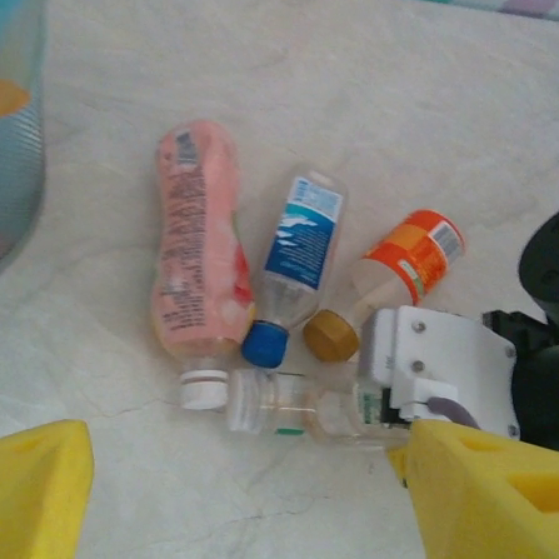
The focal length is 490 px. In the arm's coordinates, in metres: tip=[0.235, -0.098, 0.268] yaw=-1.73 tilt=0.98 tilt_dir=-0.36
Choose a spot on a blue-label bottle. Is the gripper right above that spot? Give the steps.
Blue-label bottle: pixel (303, 244)
Going straight down, the gripper lands at: (133, 503)
Gap right in the picture: about 0.099 m
Gap up in the picture: about 0.166 m
Picture right, in the arm's axes = (cos(yaw), sin(yaw)) = (cos(-1.73), sin(-1.73)) = (-0.159, -0.987)
Picture up, in the arm's axes = (-sin(yaw), cos(yaw)) = (0.987, -0.159)
Move = gap right * picture right + gap up * picture up = 0.099 * (-0.159, -0.987) + 0.166 * (0.987, -0.159) = (0.148, -0.124) m
New position = tip + move = (0.235, -0.098) + (0.148, -0.124) = (0.383, -0.222) m
Distance to move = sqrt(0.148^2 + (-0.124)^2) = 0.193 m
Lined up (within 0.02 m)? 0.193 >= 0.02, so no
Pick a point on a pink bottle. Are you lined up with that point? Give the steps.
Pink bottle: pixel (194, 249)
Going straight down, the gripper lands at: (133, 503)
Gap right in the picture: about 0.020 m
Gap up in the picture: about 0.147 m
Picture right, in the arm's axes = (cos(yaw), sin(yaw)) = (cos(-1.73), sin(-1.73)) = (-0.159, -0.987)
Picture up, in the arm's axes = (-sin(yaw), cos(yaw)) = (0.987, -0.159)
Move = gap right * picture right + gap up * picture up = 0.020 * (-0.159, -0.987) + 0.147 * (0.987, -0.159) = (0.142, -0.043) m
New position = tip + move = (0.235, -0.098) + (0.142, -0.043) = (0.377, -0.141) m
Distance to move = sqrt(0.142^2 + (-0.043)^2) = 0.148 m
Lined up (within 0.02 m)? 0.148 >= 0.02, so no
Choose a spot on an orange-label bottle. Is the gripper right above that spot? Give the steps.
Orange-label bottle: pixel (407, 261)
Going straight down, the gripper lands at: (133, 503)
Gap right in the picture: about 0.181 m
Gap up in the picture: about 0.161 m
Picture right, in the arm's axes = (cos(yaw), sin(yaw)) = (cos(-1.73), sin(-1.73)) = (-0.159, -0.987)
Picture up, in the arm's axes = (-sin(yaw), cos(yaw)) = (0.987, -0.159)
Move = gap right * picture right + gap up * picture up = 0.181 * (-0.159, -0.987) + 0.161 * (0.987, -0.159) = (0.130, -0.204) m
New position = tip + move = (0.235, -0.098) + (0.130, -0.204) = (0.365, -0.302) m
Distance to move = sqrt(0.130^2 + (-0.204)^2) = 0.242 m
Lined up (within 0.02 m)? 0.242 >= 0.02, so no
